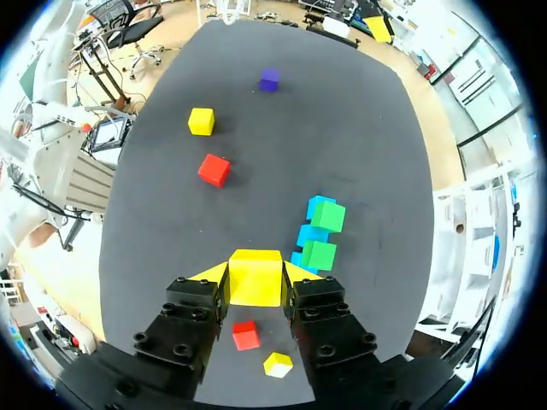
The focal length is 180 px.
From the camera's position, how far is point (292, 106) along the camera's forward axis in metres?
0.278

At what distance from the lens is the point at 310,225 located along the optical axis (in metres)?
0.216

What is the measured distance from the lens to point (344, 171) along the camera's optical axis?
0.869 ft

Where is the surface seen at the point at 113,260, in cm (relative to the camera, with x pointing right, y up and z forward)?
(-23.5, -9.6, 20.0)

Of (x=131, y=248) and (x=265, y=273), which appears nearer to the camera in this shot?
(x=265, y=273)

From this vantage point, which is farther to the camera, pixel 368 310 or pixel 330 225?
pixel 368 310

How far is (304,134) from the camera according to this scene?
10.60 inches

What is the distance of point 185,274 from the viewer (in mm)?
213

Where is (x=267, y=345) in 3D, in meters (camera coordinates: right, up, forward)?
(0.007, -0.217, 0.203)

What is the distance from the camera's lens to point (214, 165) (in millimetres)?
215

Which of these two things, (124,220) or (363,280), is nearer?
(124,220)

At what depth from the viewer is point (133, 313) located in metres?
0.188

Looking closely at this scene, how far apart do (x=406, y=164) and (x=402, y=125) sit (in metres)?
0.112

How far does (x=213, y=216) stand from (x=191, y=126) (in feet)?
0.429

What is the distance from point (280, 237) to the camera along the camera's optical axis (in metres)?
0.236

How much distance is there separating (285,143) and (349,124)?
0.137 metres

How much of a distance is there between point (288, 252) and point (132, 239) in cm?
22.7
